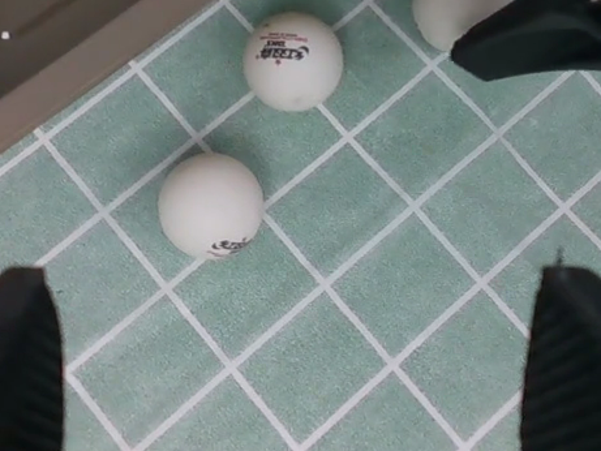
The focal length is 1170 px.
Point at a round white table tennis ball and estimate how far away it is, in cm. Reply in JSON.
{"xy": [210, 205], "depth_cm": 43.1}
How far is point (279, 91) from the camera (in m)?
0.457
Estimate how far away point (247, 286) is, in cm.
45.8
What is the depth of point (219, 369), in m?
0.446
